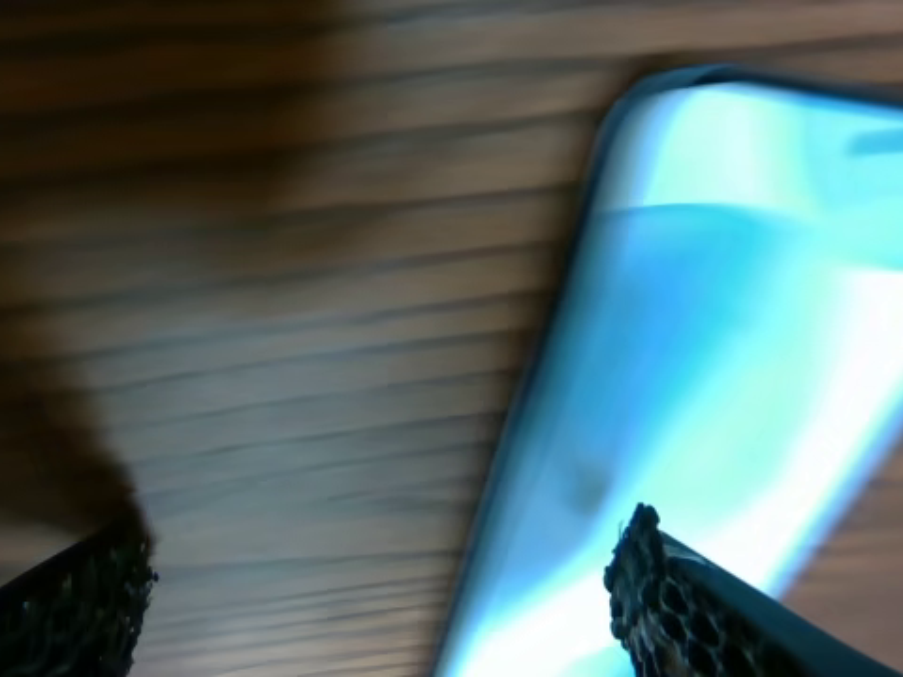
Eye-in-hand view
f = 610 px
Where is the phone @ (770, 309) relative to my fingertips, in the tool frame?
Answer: 2.3 in to the right; 1.4 in up; 0.6 in forward
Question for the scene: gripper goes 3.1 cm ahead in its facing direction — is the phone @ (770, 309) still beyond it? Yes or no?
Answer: no
